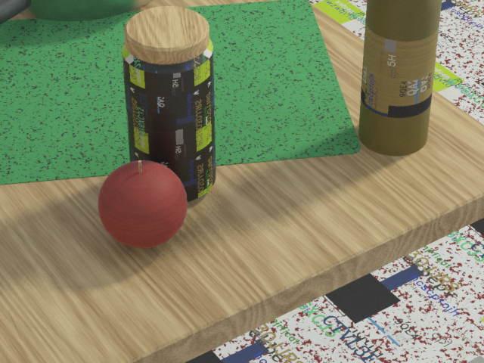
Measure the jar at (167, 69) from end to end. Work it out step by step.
True size ≈ 12.8 cm
Opposite edges: (166, 6), (171, 169)
Size in the image = √((171 − 166)² + (169 − 6)²) = 163 px
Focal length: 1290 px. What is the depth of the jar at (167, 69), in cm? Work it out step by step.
Depth = focal length × true size ÷ size in the image = 1290 × 12.8 ÷ 163 = 101.3 cm
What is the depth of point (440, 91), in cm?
260.5
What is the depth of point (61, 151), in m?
1.106
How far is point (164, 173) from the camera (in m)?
0.984
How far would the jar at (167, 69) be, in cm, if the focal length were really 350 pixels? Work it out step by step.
Depth = focal length × true size ÷ size in the image = 350 × 12.8 ÷ 163 = 27.5 cm
